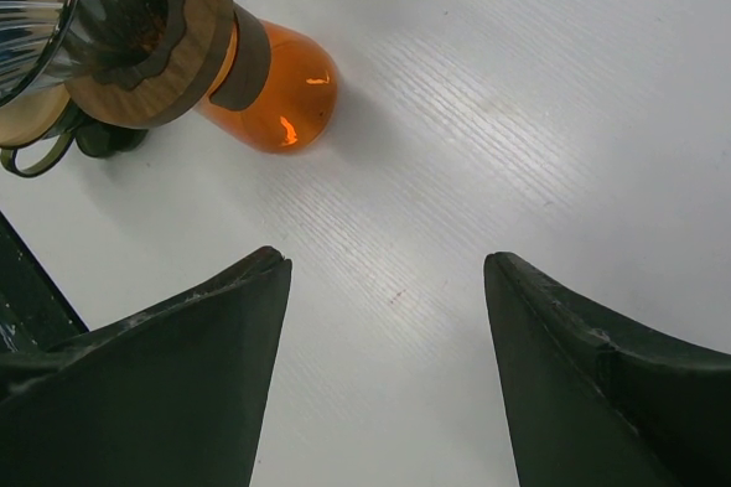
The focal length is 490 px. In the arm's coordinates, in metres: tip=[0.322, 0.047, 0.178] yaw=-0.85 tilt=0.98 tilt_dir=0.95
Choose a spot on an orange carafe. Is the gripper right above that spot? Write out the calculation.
Orange carafe: pixel (275, 91)
Going straight down, the gripper lands at: (474, 247)
Error right in the picture ≈ -0.110 m
Error up in the picture ≈ 0.094 m
Picture right, in the arm's axes = (cos(yaw), sin(yaw)) = (cos(-0.85), sin(-0.85)) = (0.660, -0.751)
Picture up, in the arm's axes = (-sin(yaw), cos(yaw)) = (0.751, 0.660)
Move = error right × picture right + error up × picture up = -0.110 × (0.660, -0.751) + 0.094 × (0.751, 0.660) = (-0.002, 0.145) m
Target = tip + move = (0.322, 0.047) + (-0.002, 0.145) = (0.320, 0.192) m
Length of the move = √((-0.002)² + 0.145²) = 0.145 m
Lined up (within 0.02 m)? 0.145 ≥ 0.02, so no
